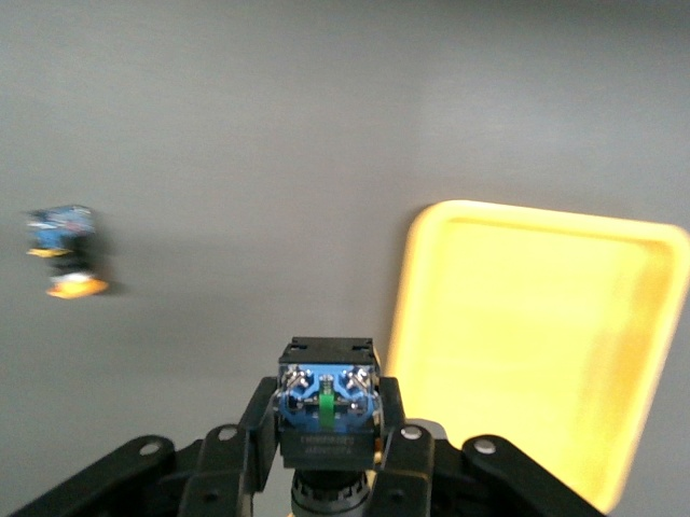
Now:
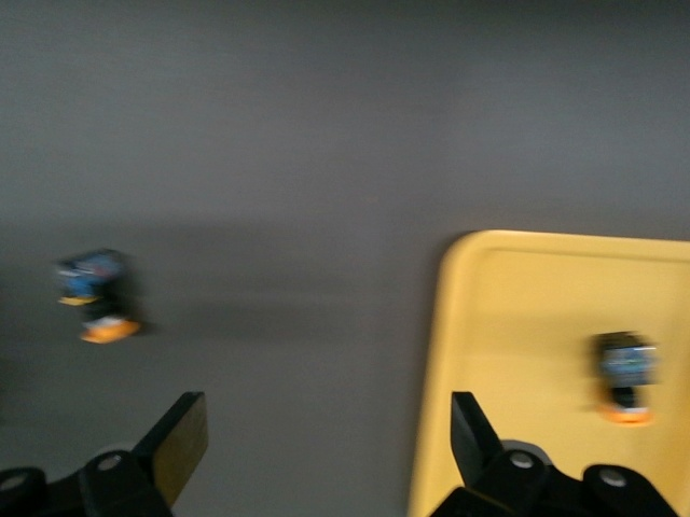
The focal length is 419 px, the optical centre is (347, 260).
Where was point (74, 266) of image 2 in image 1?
[46, 218]
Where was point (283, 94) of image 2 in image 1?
[268, 63]
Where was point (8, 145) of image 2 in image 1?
out of view
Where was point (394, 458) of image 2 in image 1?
hidden
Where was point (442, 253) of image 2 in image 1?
[410, 226]
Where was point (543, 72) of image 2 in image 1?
[507, 64]
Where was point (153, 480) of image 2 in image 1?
on the gripper
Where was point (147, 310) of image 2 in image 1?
[116, 270]
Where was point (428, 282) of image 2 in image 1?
[396, 254]
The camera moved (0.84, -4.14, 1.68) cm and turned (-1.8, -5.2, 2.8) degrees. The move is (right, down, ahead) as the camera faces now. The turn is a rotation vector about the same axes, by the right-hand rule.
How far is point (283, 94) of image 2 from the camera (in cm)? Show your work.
Same point in image 1: (268, 63)
Lens distortion: small
With the camera's turn undone = (268, 63) rotated by (1.8, 5.2, -2.8) degrees = (296, 53)
Disparity in y = 53 - 94 = -41 px
Pixels from centre = 53 - 260 = -207 px
Depth = (focal length * move down - pixels from centre * move ahead) / disparity = (419 * (-4.14) - (-207) * 1.68) / (-41) = (-1734.66 - (-347.76)) / (-41) = -1386.9 / (-41) = 33.8 cm
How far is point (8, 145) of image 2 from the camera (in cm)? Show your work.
Same point in image 1: out of view, so can't triangulate
Depth: about 36.0 cm
